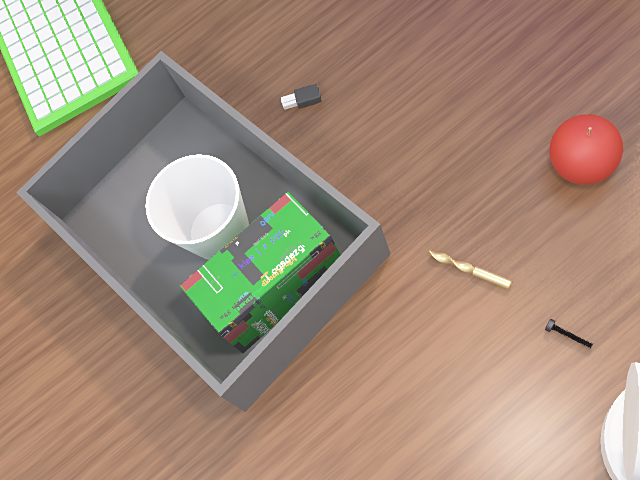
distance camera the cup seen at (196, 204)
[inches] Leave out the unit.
32.6
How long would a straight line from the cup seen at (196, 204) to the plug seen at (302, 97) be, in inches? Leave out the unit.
6.2
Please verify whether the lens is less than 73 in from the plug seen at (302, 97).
yes
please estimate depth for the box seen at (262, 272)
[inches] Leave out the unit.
28.6
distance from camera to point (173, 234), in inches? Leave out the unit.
31.1
